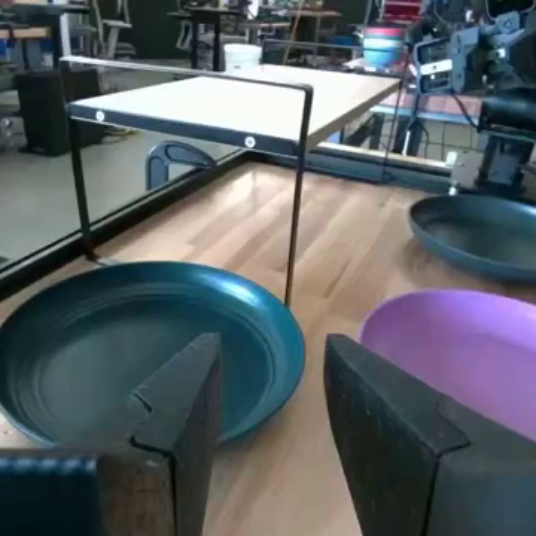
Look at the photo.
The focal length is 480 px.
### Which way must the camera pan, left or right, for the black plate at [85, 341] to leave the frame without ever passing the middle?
Right

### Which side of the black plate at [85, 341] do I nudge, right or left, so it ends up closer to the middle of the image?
Left

